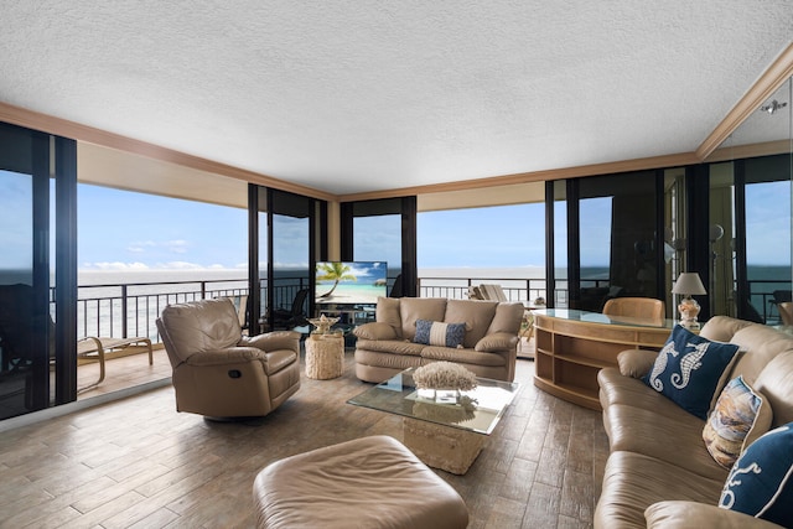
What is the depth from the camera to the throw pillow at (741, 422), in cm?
153.3
